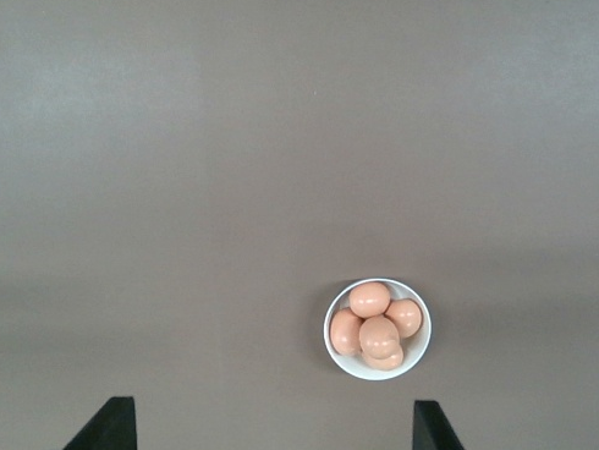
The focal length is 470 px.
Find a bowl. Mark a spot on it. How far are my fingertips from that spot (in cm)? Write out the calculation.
Where the fingertips would meet: pixel (278, 410), depth ≈ 16.4 cm
Bowl: pixel (353, 365), depth ≈ 53.5 cm
Ahead = object depth - fingertip depth = 53.5 - 16.4 = 37.1 cm
Right of the fingertips ≈ 6.1 cm
Down from the fingertips ≈ 8.4 cm
Total distance = √(ahead² + right² + down²) = √(37.1² + 6.1² + 8.4²) = 38.5 cm
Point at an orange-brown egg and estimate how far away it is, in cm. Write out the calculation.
Position in the image: (346, 324)
Edges: (345, 308), (345, 355)
Span in pixels = 355 - 308 = 47 px
Physical span ≈ 5.1 cm
Depth = focal length × physical span / span in pixels = 470 × 5.1 / 47 = 51.0 cm
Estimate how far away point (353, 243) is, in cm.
55.4
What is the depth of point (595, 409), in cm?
59.0
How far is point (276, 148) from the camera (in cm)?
53.5
